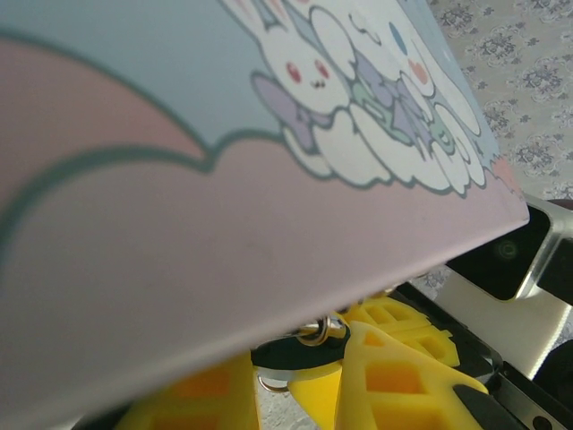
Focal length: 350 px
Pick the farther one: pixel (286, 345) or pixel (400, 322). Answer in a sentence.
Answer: Pixel (400, 322) is further.
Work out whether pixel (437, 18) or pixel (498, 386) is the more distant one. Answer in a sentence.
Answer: Pixel (437, 18) sits farther back.
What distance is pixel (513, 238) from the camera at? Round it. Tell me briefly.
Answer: Estimated at 14 cm.
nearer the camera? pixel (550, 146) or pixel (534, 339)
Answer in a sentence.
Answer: That's pixel (534, 339).
